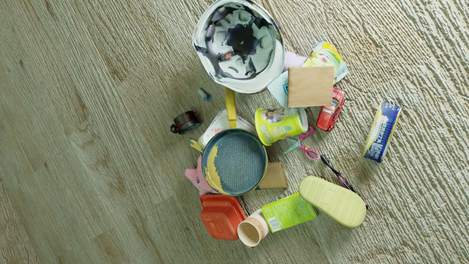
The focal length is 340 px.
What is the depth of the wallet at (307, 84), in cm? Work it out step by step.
Edges: (288, 87), (333, 87)
Physical size across the line of sight: about 11.2 cm
Size in the image = 333 - 288 = 45 px
Distance from the camera = focal length * physical size / size in the image = 340 * 11.2 / 45 = 84.6 cm
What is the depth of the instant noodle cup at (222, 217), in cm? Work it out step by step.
Edges: (200, 217), (246, 217)
Physical size across the line of sight: about 15.7 cm
Size in the image = 246 - 200 = 46 px
Distance from the camera = focal length * physical size / size in the image = 340 * 15.7 / 46 = 116.0 cm
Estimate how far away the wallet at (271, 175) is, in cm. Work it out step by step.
Edges: (257, 186), (287, 186)
Physical size across the line of sight: about 9.6 cm
Size in the image = 287 - 257 = 30 px
Distance from the camera = focal length * physical size / size in the image = 340 * 9.6 / 30 = 108.8 cm
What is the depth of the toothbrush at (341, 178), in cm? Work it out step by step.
Edges: (321, 155), (368, 209)
Physical size across the line of sight: about 19.8 cm
Size in the image = sqrt((368 - 321)^2 + (209 - 155)^2) = 72 px
Distance from the camera = focal length * physical size / size in the image = 340 * 19.8 / 72 = 93.5 cm
